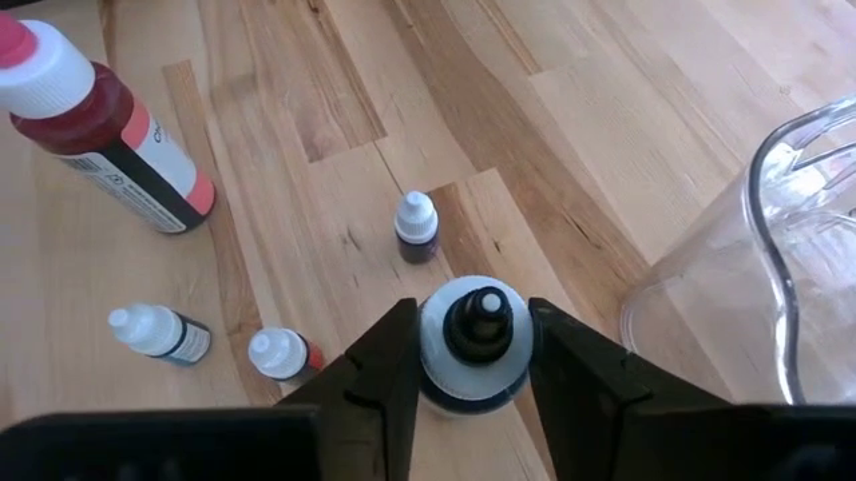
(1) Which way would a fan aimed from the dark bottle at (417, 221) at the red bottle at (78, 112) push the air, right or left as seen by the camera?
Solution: left
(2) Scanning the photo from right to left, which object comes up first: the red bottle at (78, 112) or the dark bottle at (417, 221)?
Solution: the dark bottle
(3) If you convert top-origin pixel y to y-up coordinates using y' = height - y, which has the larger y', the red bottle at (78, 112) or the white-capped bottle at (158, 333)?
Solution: the red bottle
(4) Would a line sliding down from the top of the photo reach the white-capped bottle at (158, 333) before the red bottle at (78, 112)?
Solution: no
